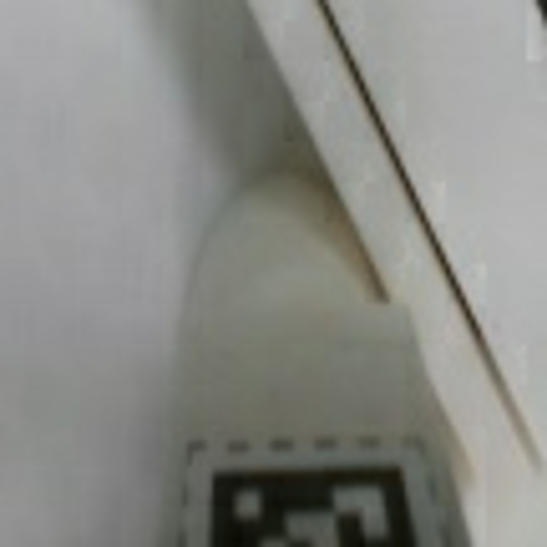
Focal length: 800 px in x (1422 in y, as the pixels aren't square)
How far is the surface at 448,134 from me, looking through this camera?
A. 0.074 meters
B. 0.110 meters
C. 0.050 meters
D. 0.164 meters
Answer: B
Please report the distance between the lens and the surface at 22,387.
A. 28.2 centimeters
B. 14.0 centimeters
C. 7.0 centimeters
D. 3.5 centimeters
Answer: B
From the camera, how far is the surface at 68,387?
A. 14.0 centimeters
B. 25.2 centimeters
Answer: A
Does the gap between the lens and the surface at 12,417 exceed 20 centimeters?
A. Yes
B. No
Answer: B
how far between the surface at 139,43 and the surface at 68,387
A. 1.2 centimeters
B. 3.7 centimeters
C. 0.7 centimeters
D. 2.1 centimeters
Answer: B
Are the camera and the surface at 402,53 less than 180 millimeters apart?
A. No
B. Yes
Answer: B
